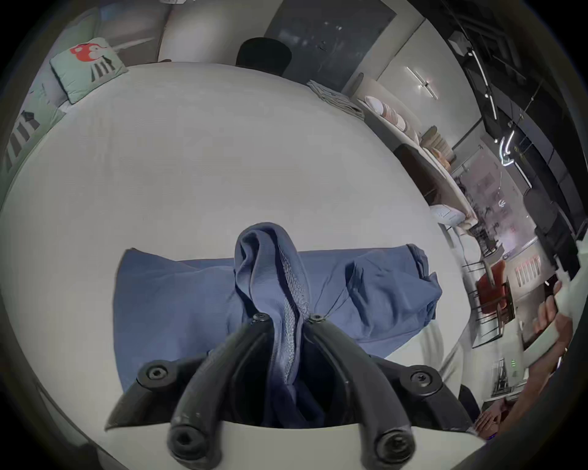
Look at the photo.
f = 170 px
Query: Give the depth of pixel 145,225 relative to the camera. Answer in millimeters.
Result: Roughly 138 millimeters
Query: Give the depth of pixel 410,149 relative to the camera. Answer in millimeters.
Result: Roughly 1374 millimeters
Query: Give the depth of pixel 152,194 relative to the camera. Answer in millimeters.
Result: Roughly 156 millimeters
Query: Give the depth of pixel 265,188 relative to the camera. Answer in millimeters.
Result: Roughly 231 millimeters
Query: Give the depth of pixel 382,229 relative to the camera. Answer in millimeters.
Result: Roughly 306 millimeters
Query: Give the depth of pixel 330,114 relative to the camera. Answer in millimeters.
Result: Roughly 598 millimeters
